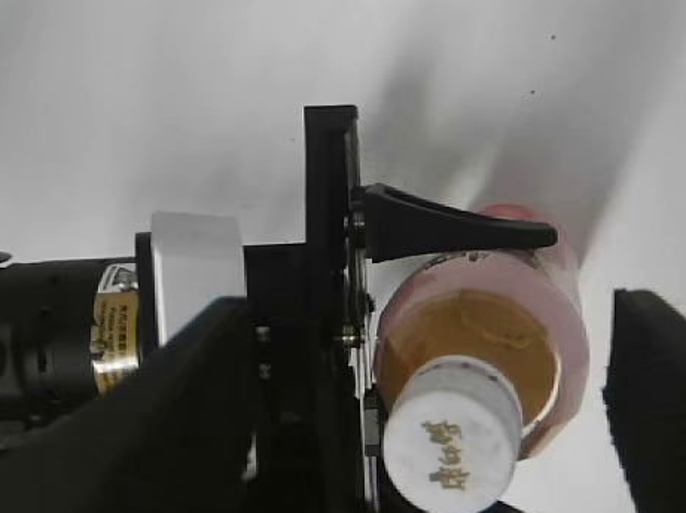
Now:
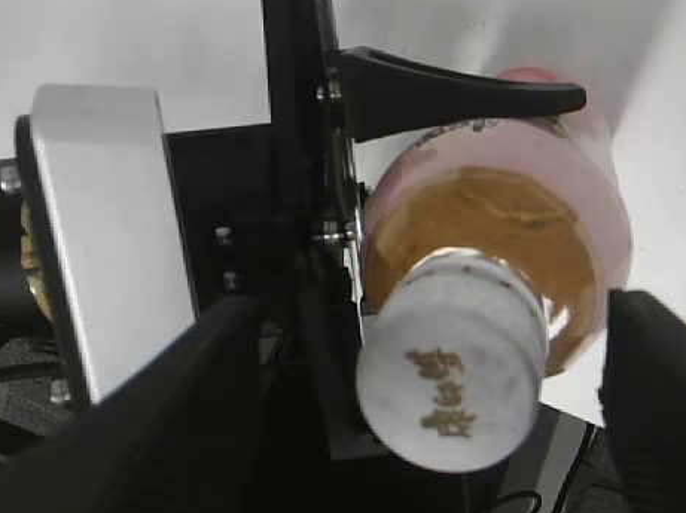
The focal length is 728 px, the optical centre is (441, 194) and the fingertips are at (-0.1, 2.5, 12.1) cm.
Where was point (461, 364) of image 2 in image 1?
[460, 433]
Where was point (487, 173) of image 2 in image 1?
[479, 295]
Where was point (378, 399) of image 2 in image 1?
[399, 458]
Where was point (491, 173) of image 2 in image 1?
[483, 295]
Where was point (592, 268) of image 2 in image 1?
[558, 371]
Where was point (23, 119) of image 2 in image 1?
[142, 236]
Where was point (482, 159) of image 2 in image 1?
[476, 284]
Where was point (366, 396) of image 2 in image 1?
[390, 456]
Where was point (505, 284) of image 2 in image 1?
[493, 378]
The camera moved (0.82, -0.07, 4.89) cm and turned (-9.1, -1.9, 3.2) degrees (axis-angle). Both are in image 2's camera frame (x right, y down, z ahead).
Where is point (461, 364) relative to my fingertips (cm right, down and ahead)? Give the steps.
Same point in image 1: (460, 433)
Lens distortion: small
Without the rotation = (460, 433) rotated by (9.1, 1.9, -3.2) degrees = (493, 309)
Disparity in y = 309 - 364 = -55 px
Pixels from centre = 309 - 194 = 115 px
Depth = (focal length · move down - pixels from centre · move ahead) / disparity = (728 · (-0.07) - 115 · 4.89) / (-55) = (-50.96 - 562.35) / (-55) = -613.31 / (-55) = 11.2 cm
Right of the camera = (x - centre x) · depth / focal length = (461 - 441) · 11.2 / 728 = 0.3 cm
Down from the camera = (y - centre y) · depth / focal length = (364 - 194) · 11.2 / 728 = 2.6 cm
Offset = (right, down, depth) - fingertips = (0.3, 2.6, 11.2) - (-0.1, 2.5, 12.1) = (0.4, 0.1, -0.9) cm
Is that point where the fingertips would close? yes
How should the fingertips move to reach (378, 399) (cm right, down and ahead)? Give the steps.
Same point in image 1: (399, 458)
Lens distortion: small
Without the rotation = (399, 458) rotated by (9.1, 1.9, -3.2) degrees = (436, 334)
Disparity in y = 334 - 399 = -65 px
Pixels from centre = 334 - 194 = 140 px
Depth = (focal length · move down - pixels from centre · move ahead) / disparity = (728 · (-0.07) - 140 · 4.89) / (-65) = (-50.96 - 684.6) / (-65) = -735.56 / (-65) = 11.3 cm
Right of the camera = (x - centre x) · depth / focal length = (378 - 441) · 11.3 / 728 = -1.0 cm
Down from the camera = (y - centre y) · depth / focal length = (399 - 194) · 11.3 / 728 = 3.2 cm
Offset = (right, down, depth) - fingertips = (-1.0, 3.2, 11.3) - (-0.1, 2.5, 12.1) = (-0.9, 0.7, -0.8) cm
Is that point where the fingertips would close? yes
